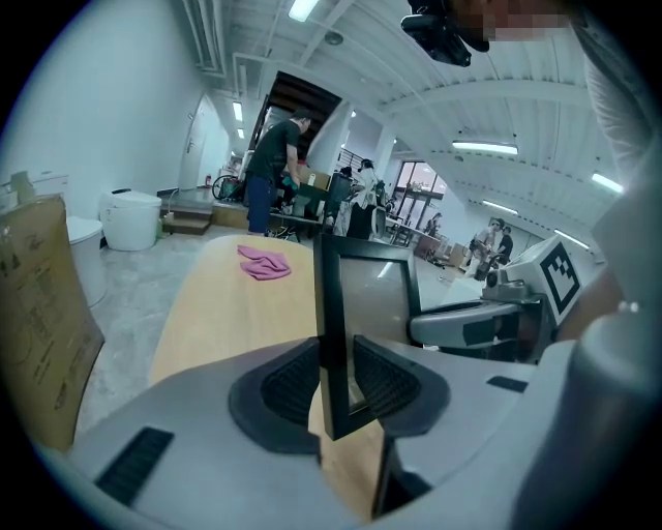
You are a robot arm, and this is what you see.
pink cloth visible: yes
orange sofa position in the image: no orange sofa visible
